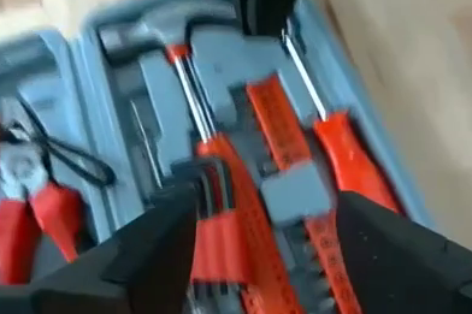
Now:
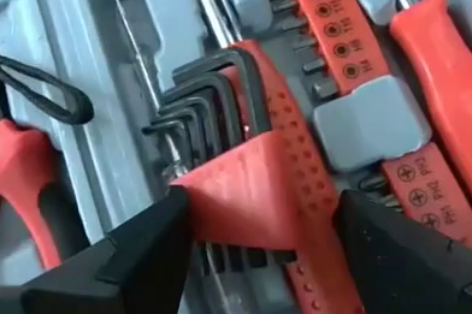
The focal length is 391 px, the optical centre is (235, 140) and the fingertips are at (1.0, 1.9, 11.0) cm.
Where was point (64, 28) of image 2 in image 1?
[96, 120]
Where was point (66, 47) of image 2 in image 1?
[97, 133]
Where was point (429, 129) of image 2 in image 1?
[335, 198]
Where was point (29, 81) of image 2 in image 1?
[70, 155]
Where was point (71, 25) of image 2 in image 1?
[101, 119]
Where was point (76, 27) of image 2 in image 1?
[105, 120]
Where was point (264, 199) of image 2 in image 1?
[228, 246]
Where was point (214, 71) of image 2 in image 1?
[201, 166]
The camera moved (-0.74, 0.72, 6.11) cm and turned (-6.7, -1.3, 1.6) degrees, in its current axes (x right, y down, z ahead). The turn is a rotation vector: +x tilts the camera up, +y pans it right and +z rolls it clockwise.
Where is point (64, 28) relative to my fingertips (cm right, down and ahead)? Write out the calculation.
Same point in image 1: (96, 120)
Lens distortion: small
Without the rotation = (96, 120) rotated by (6.7, 1.3, -1.6) degrees = (103, 78)
Disparity in y = 78 - 28 = 50 px
Pixels from centre = 78 - 140 = -62 px
Depth = (focal length × move down - pixels from centre × move ahead) / disparity = (391 × 0.72 - (-62) × 6.11) / 50 = (281.52 - (-378.82)) / 50 = 660.34 / 50 = 13.2 cm
Right of the camera = (x - centre x) × depth / focal length = (64 - 235) × 13.2 / 391 = -5.8 cm
Down from the camera = (y - centre y) × depth / focal length = (28 - 140) × 13.2 / 391 = -3.8 cm
From the fingertips = (right, down, depth) - fingertips = (-5.8, -3.8, 13.2) - (1.0, 1.9, 11.0) = (-6.8, -5.7, 2.2) cm
Between the fingers? no
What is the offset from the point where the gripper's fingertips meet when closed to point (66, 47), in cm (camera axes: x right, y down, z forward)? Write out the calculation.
Same point in image 1: (97, 133)
Lens distortion: small
Without the rotation = (97, 133) rotated by (6.7, 1.3, -1.6) degrees = (105, 91)
Disparity in y = 91 - 47 = 44 px
Pixels from centre = 91 - 140 = -49 px
Depth = (focal length × move down - pixels from centre × move ahead) / disparity = (391 × 0.72 - (-49) × 6.11) / 44 = (281.52 - (-299.39)) / 44 = 580.91 / 44 = 13.2 cm
Right of the camera = (x - centre x) × depth / focal length = (66 - 235) × 13.2 / 391 = -5.7 cm
Down from the camera = (y - centre y) × depth / focal length = (47 - 140) × 13.2 / 391 = -3.1 cm
From the fingertips = (right, down, depth) - fingertips = (-5.7, -3.1, 13.2) - (1.0, 1.9, 11.0) = (-6.7, -5.0, 2.2) cm
Between the fingers? no
